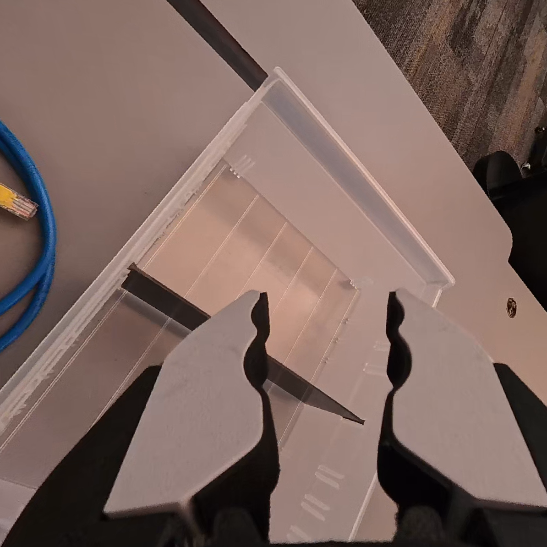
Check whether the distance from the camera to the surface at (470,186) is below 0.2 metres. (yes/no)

no

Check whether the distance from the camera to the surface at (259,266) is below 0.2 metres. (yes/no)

no

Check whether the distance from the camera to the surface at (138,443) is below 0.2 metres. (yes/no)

yes

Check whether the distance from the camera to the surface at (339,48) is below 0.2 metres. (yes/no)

no

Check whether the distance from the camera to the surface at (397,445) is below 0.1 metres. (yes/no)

yes

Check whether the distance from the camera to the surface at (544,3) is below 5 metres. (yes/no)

yes

